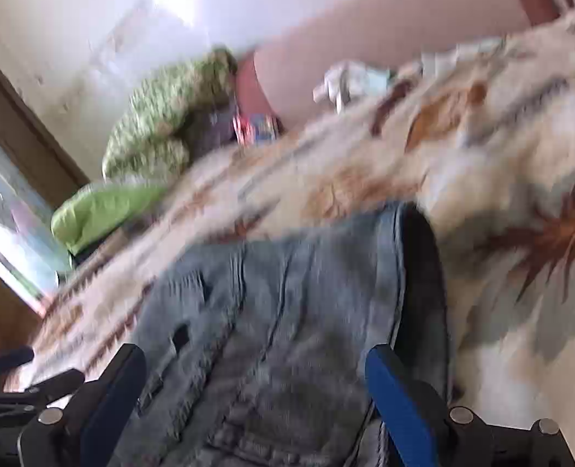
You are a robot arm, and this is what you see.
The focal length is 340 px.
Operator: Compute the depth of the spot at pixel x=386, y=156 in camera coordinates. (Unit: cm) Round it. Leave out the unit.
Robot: 38
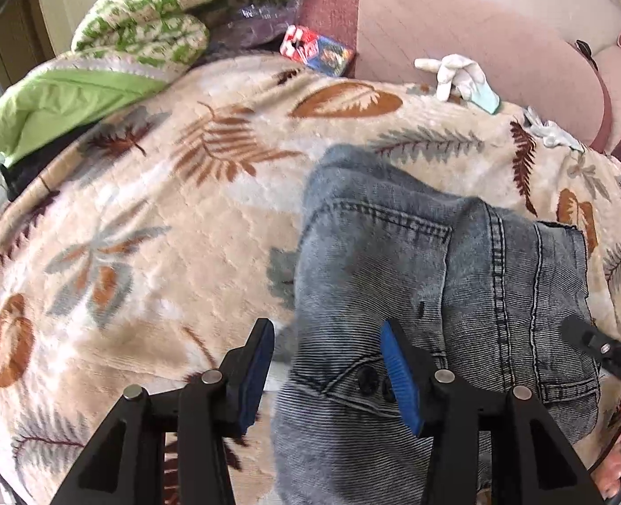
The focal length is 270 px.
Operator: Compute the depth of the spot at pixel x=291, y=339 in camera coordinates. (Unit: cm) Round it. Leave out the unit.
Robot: 19
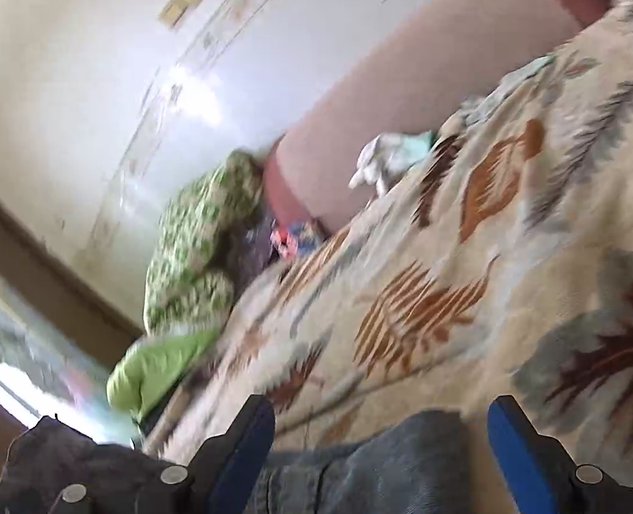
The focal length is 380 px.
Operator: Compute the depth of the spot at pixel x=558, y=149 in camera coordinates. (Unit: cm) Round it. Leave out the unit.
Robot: 29
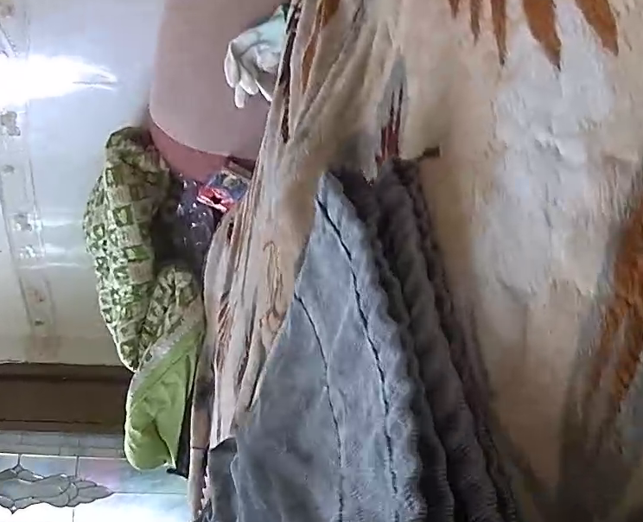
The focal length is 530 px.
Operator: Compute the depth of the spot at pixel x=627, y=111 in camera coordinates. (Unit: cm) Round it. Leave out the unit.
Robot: 9
